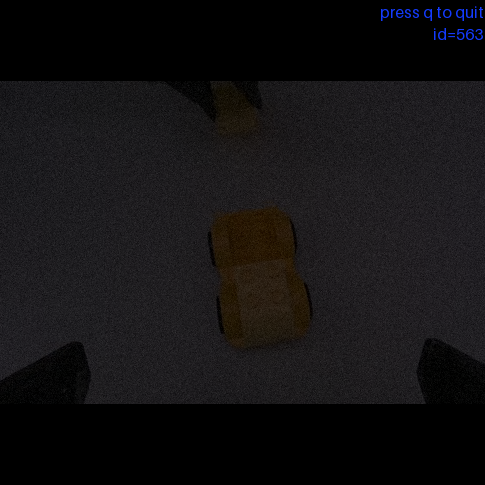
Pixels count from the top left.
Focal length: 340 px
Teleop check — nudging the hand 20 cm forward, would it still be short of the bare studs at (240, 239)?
no

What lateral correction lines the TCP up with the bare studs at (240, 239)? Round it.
left by 1 cm

